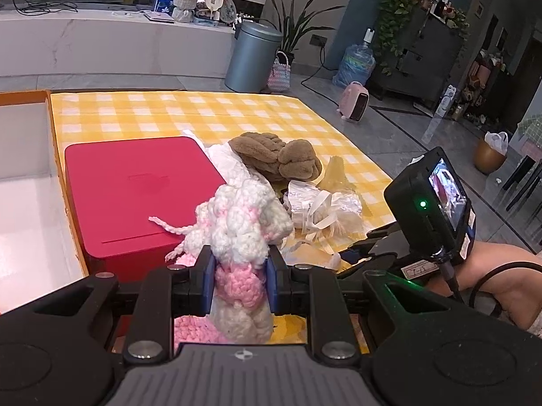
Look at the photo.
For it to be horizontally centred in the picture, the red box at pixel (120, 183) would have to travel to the right.
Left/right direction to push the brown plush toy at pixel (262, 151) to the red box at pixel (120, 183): left.
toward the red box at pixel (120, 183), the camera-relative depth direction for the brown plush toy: closer
